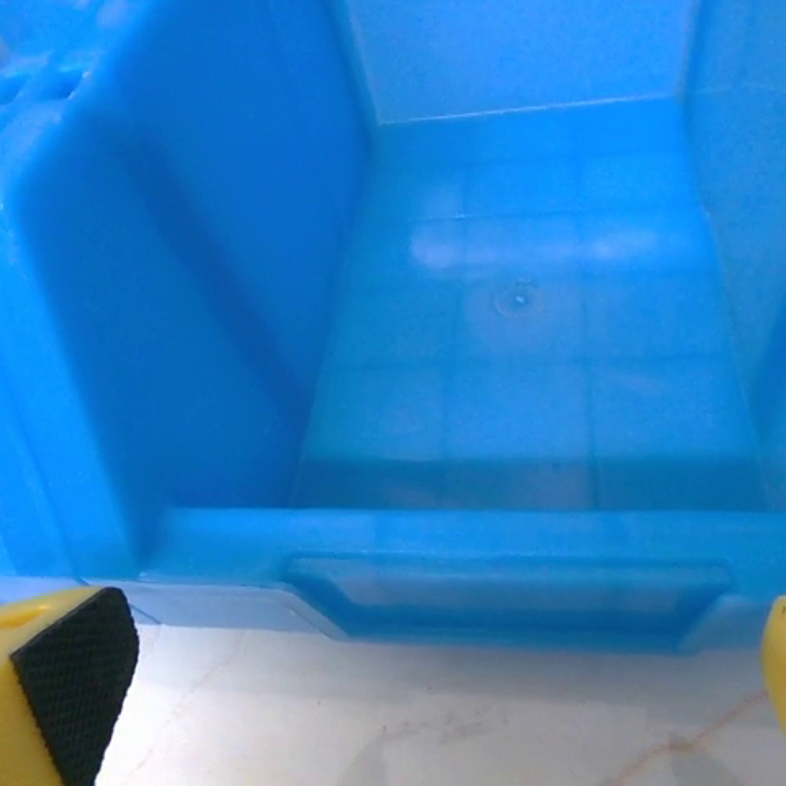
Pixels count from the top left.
Query: How far is the blue bin at pixel (408, 320) from where the fingertips are in inches?
Result: 5.2
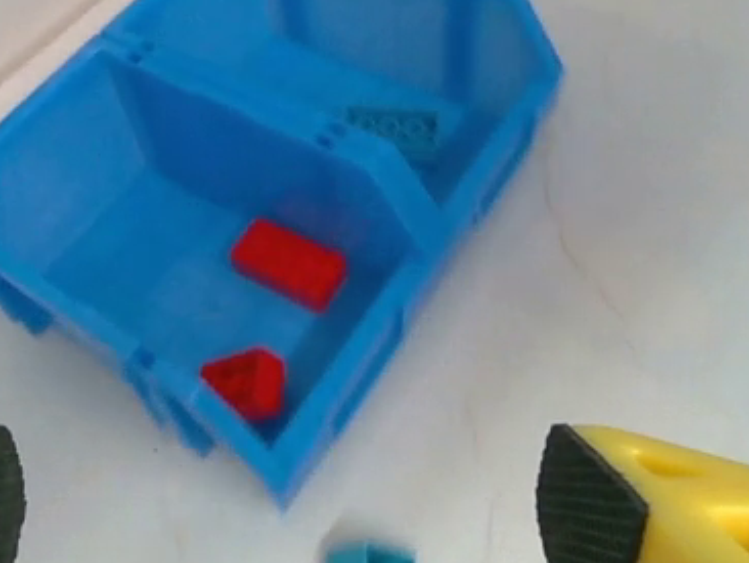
Query: How far is the red plastic brick at pixel (297, 267) from where the fingertips are in inches?
Result: 15.0
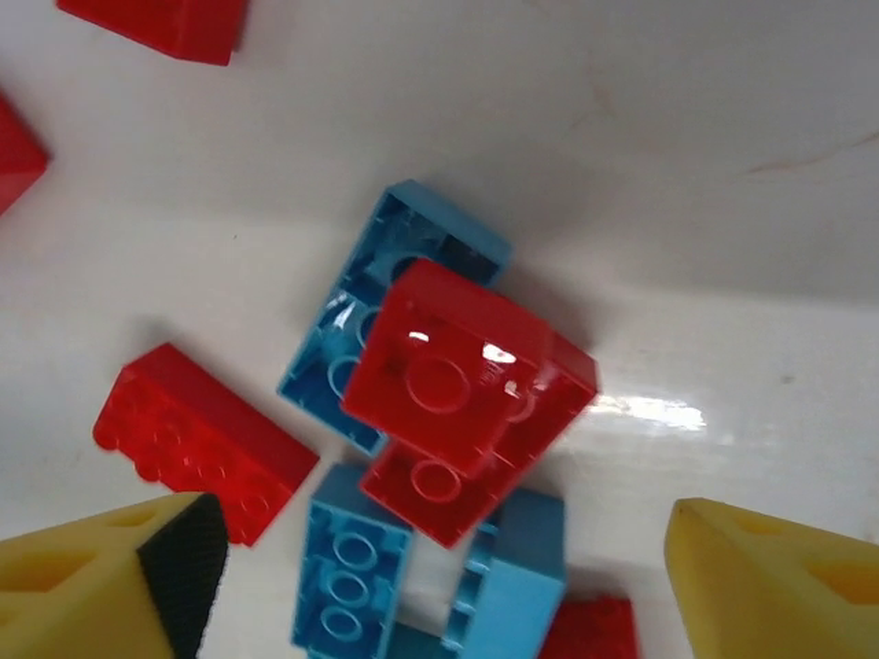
Query: How far is the blue lego at pixel (355, 556) from where the fingertips are in inches?
Result: 3.1
